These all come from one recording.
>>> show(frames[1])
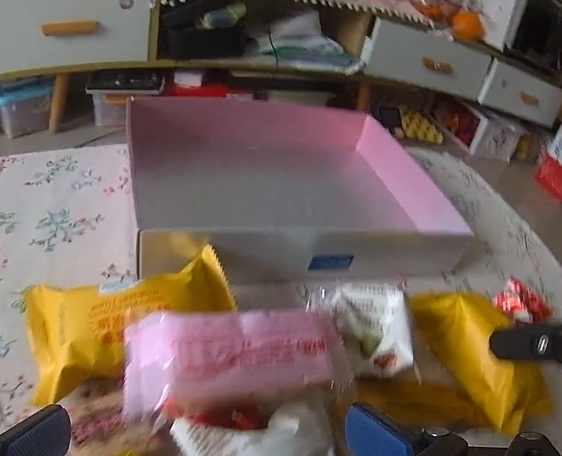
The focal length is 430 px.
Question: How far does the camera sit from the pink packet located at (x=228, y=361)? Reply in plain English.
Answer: The pink packet located at (x=228, y=361) is at a depth of 15.7 cm.

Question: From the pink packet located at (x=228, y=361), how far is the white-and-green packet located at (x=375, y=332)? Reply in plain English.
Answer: The segment joining the pink packet located at (x=228, y=361) and the white-and-green packet located at (x=375, y=332) has a length of 9.0 cm.

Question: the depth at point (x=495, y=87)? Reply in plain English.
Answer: Point (x=495, y=87) lies at roughly 125.3 cm from the camera.

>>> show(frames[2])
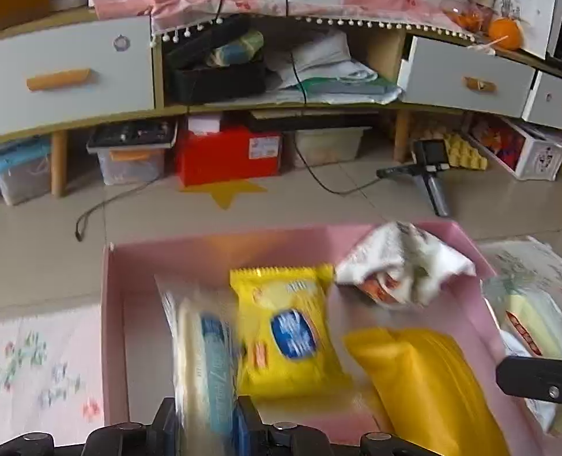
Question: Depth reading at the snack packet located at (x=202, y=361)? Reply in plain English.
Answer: Measured from the camera, the snack packet located at (x=202, y=361) is 13.3 cm away.

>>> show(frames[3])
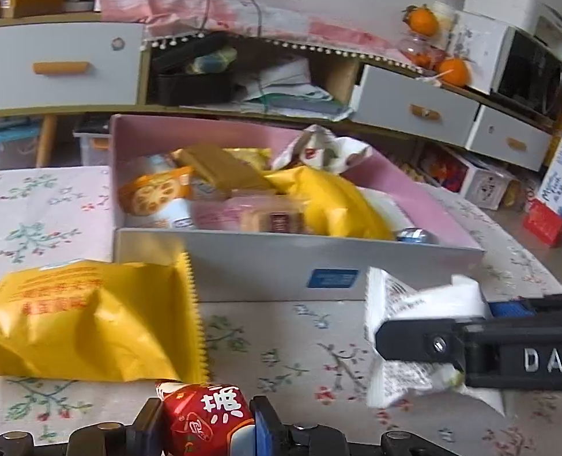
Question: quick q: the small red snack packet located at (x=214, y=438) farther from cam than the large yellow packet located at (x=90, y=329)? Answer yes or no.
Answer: no

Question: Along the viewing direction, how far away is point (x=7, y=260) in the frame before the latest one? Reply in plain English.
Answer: Point (x=7, y=260) in the frame before the latest one appears at a camera distance of 70.2 cm.

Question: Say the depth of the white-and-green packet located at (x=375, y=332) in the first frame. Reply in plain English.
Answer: The image puts the white-and-green packet located at (x=375, y=332) in the first frame at a depth of 21.5 cm.

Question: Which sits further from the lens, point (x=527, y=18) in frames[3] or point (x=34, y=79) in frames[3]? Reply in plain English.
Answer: Of point (x=34, y=79) in frames[3] and point (x=527, y=18) in frames[3], the one sitting further away is point (x=527, y=18) in frames[3].

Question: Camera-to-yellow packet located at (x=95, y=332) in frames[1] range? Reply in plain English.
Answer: The z-distance from the camera to the yellow packet located at (x=95, y=332) in frames[1] is 18.1 cm.

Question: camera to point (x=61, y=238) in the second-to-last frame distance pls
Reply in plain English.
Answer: Point (x=61, y=238) in the second-to-last frame is at a depth of 76.7 cm.

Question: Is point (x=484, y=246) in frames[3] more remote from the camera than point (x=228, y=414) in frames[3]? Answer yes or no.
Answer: yes

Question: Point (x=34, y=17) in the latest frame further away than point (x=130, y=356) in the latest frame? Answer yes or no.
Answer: yes

